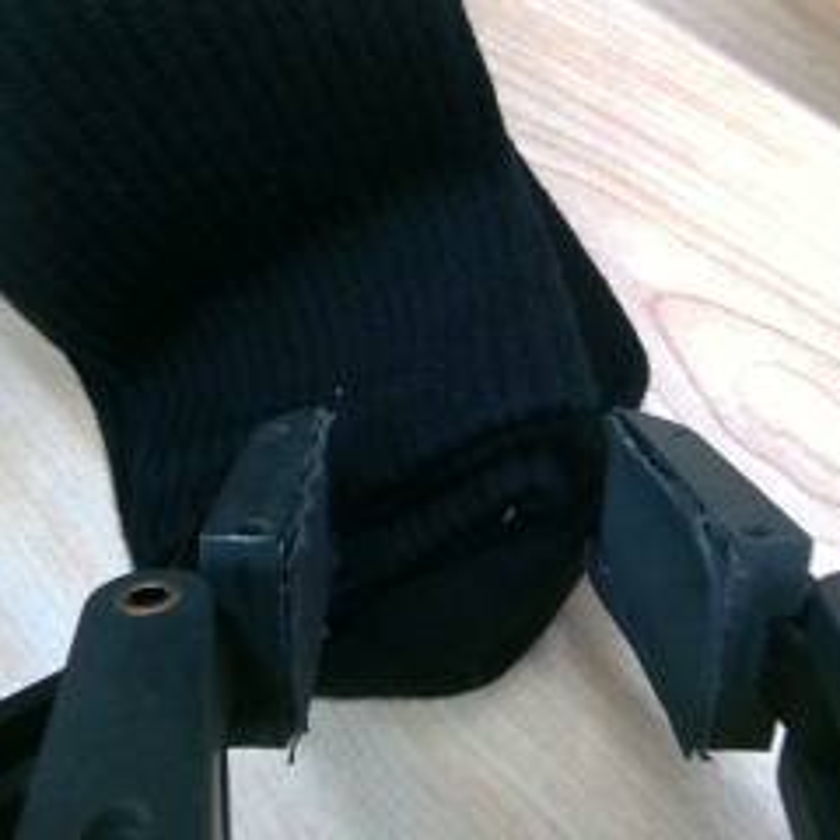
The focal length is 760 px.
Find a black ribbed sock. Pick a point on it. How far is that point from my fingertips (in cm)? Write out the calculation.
Where the fingertips would meet: pixel (461, 463), depth ≈ 11.2 cm
Black ribbed sock: pixel (225, 180), depth ≈ 10.9 cm
Ahead = object depth − fingertip depth = 10.9 − 11.2 = -0.3 cm
Right of the fingertips ≈ -3.4 cm
Down from the fingertips ≈ -4.1 cm
Straight-line distance = √(ahead² + right² + down²) = √((-0.3)² + (-3.4)² + (-4.1)²) = 5.3 cm
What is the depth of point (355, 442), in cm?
10.0
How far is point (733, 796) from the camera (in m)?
0.112
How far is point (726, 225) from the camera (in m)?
0.139
